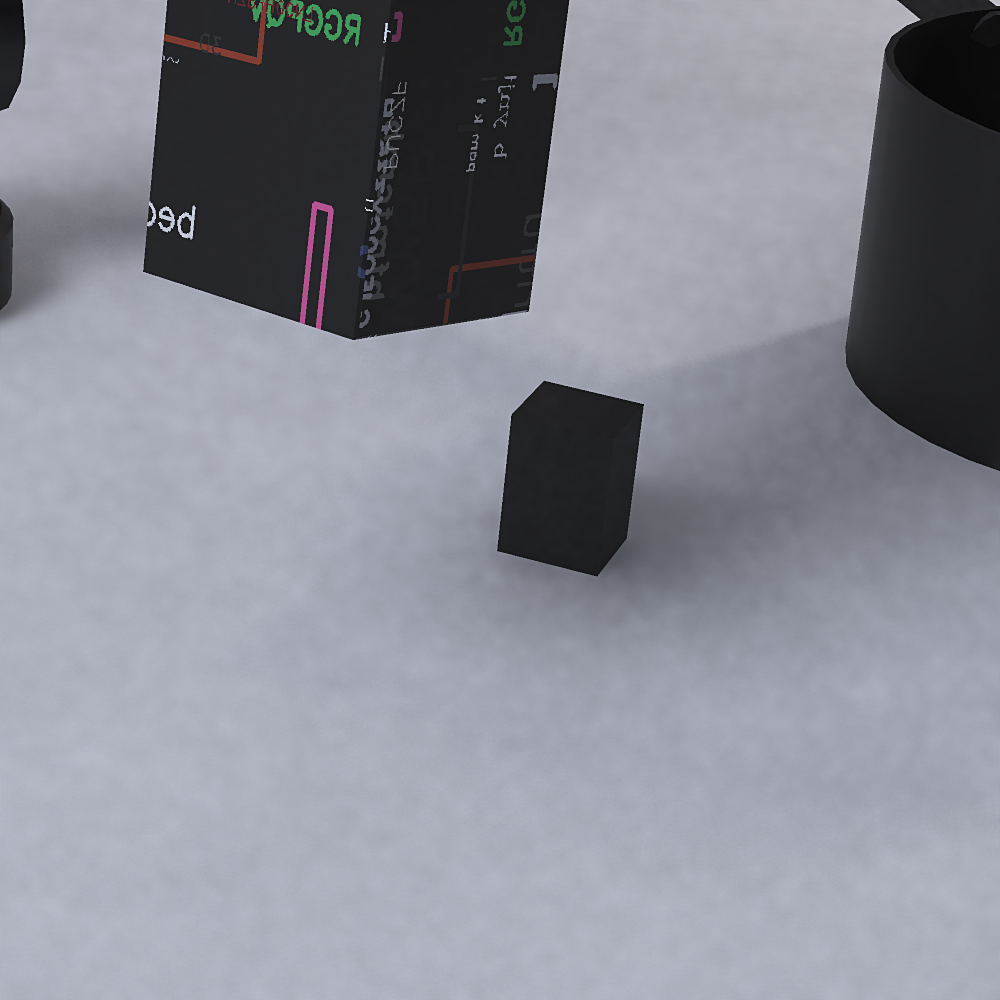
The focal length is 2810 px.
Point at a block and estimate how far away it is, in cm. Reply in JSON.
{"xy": [569, 477], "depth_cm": 85.4}
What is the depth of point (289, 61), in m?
0.659
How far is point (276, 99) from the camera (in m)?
0.664
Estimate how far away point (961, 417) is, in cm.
96.5
